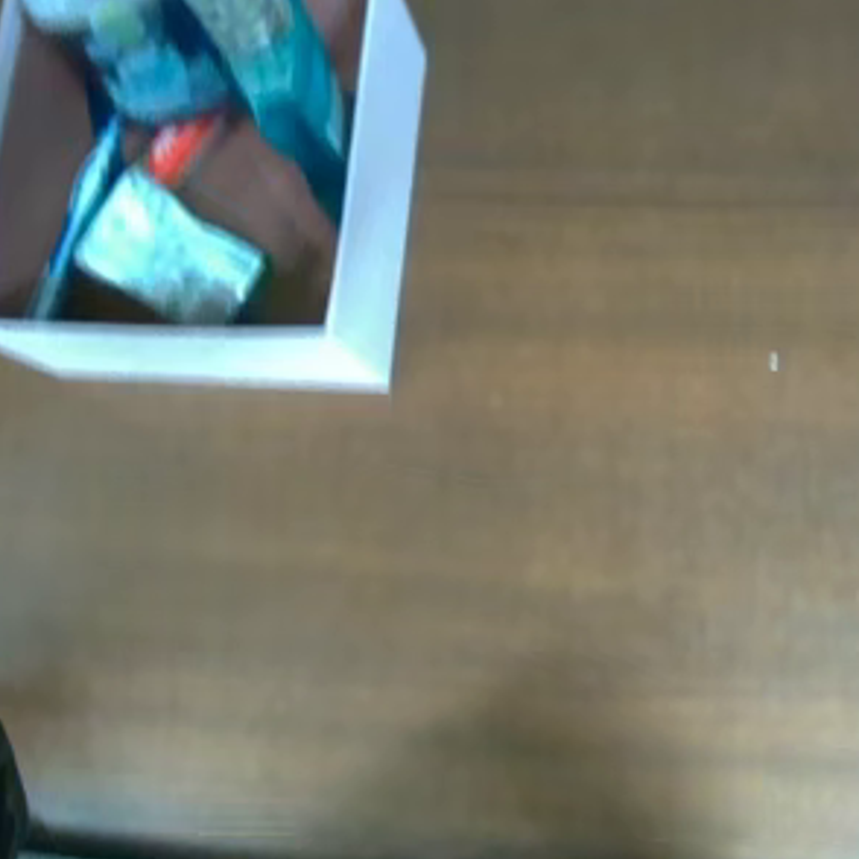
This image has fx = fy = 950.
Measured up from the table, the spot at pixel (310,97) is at 4.3 in.
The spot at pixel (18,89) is 3.0 in above the table.
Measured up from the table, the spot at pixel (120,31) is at 4.1 in.
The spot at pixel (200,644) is 0.0 in above the table.
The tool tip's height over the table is 14.0 in.
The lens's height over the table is 17.9 in.
